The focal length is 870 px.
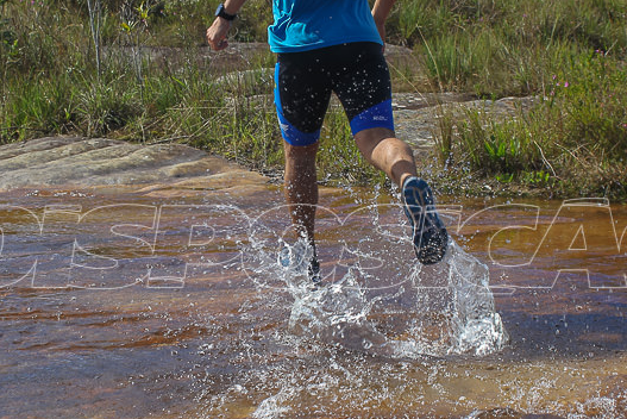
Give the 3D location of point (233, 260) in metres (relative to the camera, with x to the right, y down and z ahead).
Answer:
(-0.38, 0.24, 4.14)

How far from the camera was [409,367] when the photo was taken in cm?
269

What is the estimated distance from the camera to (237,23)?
10.0m

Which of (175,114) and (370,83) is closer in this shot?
(370,83)

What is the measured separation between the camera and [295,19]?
3.31m

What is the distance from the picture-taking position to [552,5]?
9.41m

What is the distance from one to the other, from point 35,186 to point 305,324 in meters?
3.54

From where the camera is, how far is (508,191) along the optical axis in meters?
5.77

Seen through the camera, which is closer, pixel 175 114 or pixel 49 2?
pixel 175 114

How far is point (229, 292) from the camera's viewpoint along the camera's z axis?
3.58 meters

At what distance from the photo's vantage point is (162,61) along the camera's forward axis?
327 inches

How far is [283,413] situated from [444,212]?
3.06 meters

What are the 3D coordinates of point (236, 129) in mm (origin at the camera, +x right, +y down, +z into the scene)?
(-639, -662, 7133)

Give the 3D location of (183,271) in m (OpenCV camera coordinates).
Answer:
(-0.59, 0.28, 3.95)

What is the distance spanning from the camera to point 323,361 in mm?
2753

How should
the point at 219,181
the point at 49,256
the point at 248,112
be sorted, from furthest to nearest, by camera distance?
the point at 248,112
the point at 219,181
the point at 49,256

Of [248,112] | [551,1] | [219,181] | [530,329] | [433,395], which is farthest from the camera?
[551,1]

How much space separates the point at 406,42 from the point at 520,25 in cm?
135

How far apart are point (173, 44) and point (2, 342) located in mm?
6741

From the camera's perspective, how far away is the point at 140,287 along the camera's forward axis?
12.1 feet

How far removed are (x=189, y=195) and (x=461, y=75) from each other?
3359 mm

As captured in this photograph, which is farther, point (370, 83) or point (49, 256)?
point (49, 256)

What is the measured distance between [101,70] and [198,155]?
6.04 ft
